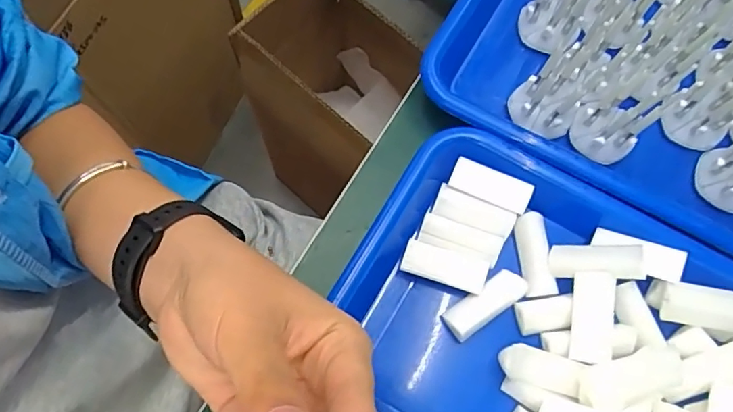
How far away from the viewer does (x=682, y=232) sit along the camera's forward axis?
0.289 metres

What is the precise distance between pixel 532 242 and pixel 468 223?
0.124 feet

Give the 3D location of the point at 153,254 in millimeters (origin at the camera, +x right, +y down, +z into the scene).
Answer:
(-97, 22, 245)

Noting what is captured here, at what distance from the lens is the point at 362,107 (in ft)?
3.115

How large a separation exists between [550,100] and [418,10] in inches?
39.04

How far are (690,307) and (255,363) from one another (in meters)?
0.226

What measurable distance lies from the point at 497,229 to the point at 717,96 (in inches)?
6.11

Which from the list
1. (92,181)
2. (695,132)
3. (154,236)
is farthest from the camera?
(695,132)

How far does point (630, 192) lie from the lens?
0.295m

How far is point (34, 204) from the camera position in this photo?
24.0 centimetres

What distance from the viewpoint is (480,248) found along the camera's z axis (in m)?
0.296

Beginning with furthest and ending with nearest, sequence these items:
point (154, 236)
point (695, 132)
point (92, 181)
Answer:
point (695, 132)
point (92, 181)
point (154, 236)

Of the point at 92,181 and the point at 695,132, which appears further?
the point at 695,132

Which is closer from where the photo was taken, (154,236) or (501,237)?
(154,236)

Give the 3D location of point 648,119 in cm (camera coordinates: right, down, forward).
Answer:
(17.0, -5.2, 32.4)

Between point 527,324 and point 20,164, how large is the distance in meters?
0.257

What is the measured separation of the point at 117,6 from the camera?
67.1 cm

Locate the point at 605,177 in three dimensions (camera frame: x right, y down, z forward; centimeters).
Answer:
(13.2, -1.6, 29.7)

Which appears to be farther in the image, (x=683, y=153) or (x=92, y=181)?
(x=683, y=153)

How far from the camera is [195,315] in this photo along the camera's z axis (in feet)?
0.679

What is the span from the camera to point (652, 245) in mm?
284

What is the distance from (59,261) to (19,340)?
0.153 ft

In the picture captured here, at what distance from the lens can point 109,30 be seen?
683 millimetres
